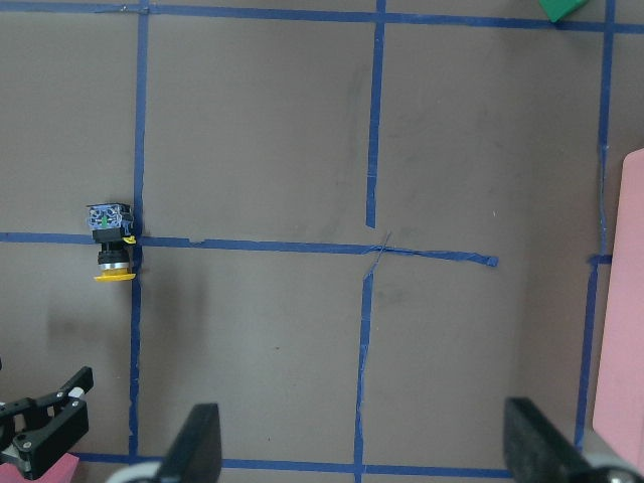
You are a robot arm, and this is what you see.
The scene depth at the surface at 347,432 is 50 cm.
Seen from the camera, the surface at 612,400 lies at a depth of 47 cm.
The estimated depth of the surface at 391,133 from the camera is 48 cm.
The distance between the camera and the surface at 65,178 comes out to 49 cm.
A string stretched from the surface at 612,400 to the surface at 65,178 would measure 60 cm.
